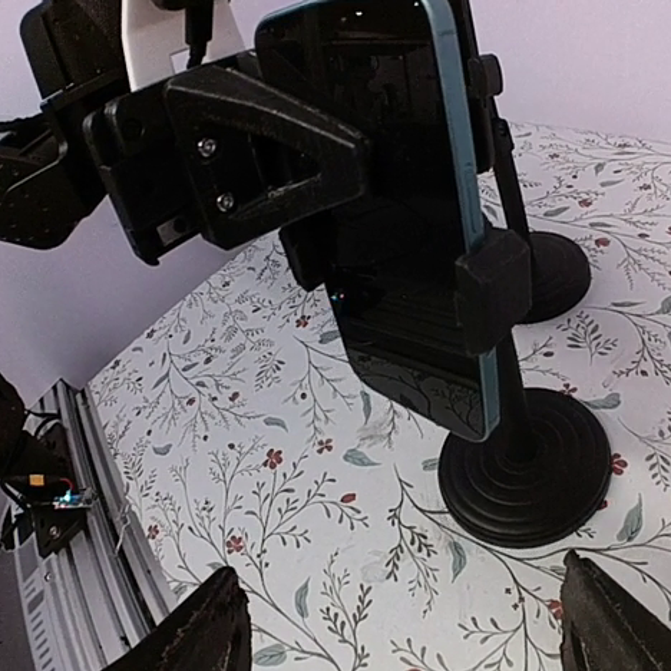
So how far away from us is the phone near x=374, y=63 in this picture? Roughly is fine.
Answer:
Approximately 4 inches.
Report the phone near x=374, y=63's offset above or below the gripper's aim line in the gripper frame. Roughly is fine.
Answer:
Nudge it 4 inches up.
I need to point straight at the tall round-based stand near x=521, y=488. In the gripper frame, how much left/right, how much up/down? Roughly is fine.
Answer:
Move the gripper 3 inches right and 4 inches down.
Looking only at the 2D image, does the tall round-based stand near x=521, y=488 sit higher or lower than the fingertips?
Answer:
In the 2D image, the tall round-based stand near x=521, y=488 appears higher than the fingertips.
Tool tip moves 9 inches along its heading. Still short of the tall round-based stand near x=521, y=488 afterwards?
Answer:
No.
